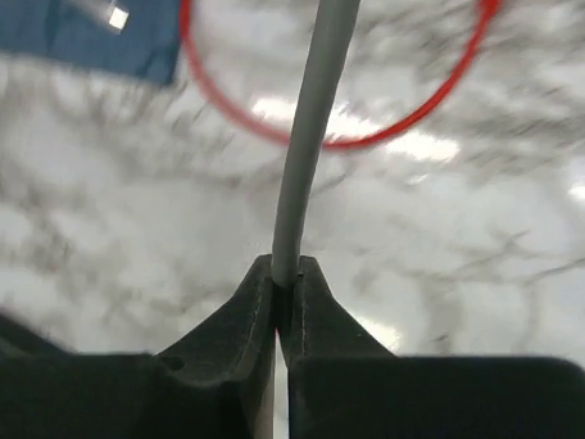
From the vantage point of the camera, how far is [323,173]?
0.32 m

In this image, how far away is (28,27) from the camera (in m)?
0.41

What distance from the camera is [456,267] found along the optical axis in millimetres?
293

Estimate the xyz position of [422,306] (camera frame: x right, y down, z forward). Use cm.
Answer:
(7.8, 5.2, 30.0)

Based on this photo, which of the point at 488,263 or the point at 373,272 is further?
the point at 373,272

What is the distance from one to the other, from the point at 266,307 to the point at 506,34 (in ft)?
0.82

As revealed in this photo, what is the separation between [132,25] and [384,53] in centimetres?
19.2

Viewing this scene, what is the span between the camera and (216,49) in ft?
1.16

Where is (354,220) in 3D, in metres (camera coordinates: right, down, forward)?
(0.039, 0.000, 0.316)

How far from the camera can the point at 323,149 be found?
324 mm

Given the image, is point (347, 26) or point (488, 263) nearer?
point (347, 26)

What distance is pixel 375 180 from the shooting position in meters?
0.31

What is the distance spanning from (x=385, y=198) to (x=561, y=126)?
0.348 feet

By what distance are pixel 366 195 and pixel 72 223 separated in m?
0.24

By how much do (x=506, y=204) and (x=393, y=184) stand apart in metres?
0.07

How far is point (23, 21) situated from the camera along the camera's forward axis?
1.352 ft

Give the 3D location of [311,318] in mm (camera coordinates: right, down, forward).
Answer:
(4, 19, 98)

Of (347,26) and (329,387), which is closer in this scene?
(329,387)

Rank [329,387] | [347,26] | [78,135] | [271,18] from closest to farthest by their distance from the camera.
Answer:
[329,387] < [347,26] < [271,18] < [78,135]

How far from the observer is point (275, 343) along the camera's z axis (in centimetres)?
9.0

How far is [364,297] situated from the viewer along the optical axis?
31.3 cm

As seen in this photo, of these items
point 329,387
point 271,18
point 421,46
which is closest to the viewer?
point 329,387

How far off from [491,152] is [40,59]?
1.174ft
